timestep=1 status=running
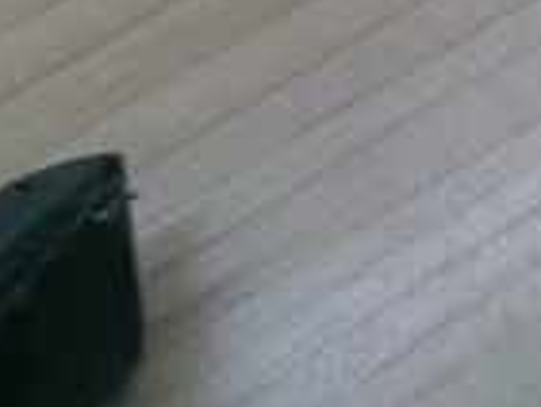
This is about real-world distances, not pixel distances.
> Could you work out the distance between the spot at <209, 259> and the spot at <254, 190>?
~0.4 in
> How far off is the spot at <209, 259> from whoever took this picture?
~4.1 in
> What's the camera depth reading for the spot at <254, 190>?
~4.2 in
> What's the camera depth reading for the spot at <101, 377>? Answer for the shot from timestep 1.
~3.3 in
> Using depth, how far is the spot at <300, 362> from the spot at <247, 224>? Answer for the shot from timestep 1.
~0.7 in
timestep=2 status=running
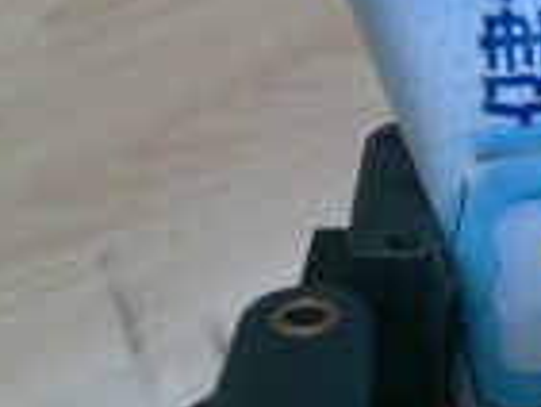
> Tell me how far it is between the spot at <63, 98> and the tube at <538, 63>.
~8.1 in
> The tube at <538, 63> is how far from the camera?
~3.0 in
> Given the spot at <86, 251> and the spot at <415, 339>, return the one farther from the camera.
the spot at <86, 251>
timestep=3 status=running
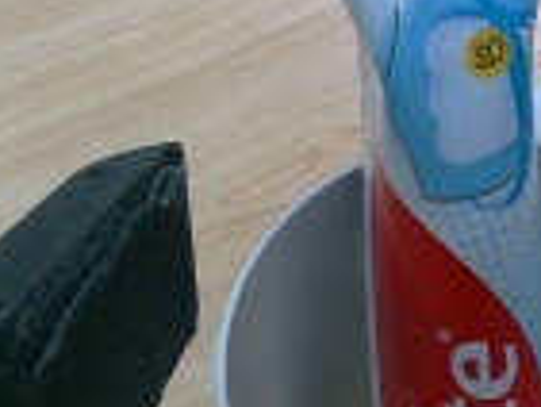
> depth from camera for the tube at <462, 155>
~3.7 in
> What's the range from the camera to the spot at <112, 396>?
~3.3 in
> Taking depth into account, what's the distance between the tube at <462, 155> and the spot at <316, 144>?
~7.4 in
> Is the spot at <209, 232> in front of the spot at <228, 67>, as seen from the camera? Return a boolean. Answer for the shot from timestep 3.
true
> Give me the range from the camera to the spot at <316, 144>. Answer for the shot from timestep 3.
~11.1 in
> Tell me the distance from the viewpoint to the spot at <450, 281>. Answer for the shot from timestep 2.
~3.3 in
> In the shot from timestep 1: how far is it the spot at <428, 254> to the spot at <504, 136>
~0.7 in
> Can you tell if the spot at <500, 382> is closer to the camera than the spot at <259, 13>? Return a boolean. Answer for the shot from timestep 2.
true
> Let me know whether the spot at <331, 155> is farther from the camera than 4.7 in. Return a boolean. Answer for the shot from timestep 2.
true
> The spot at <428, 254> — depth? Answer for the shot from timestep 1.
~3.9 in
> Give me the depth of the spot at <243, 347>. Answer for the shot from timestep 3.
~5.1 in
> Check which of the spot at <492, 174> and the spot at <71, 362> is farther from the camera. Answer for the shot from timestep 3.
the spot at <492, 174>
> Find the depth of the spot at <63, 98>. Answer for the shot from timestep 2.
~10.3 in
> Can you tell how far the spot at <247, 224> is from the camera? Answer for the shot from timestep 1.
~4.1 in
